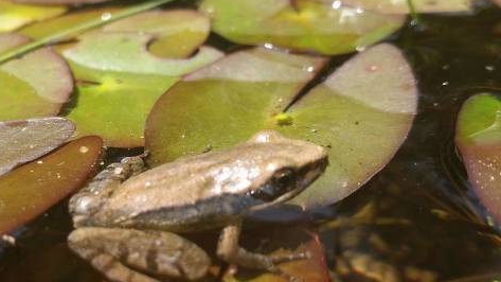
(1) Estimate depth: the frog. Report lengths in cm. Answer in JSON.
Solution: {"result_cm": 14.8}
(2) I'm wondering how far the aquatic plant stem located at x=69, y=33 is from the frog located at x=186, y=204. Report lengths in cm. Answer in JSON.
Solution: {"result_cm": 6.0}
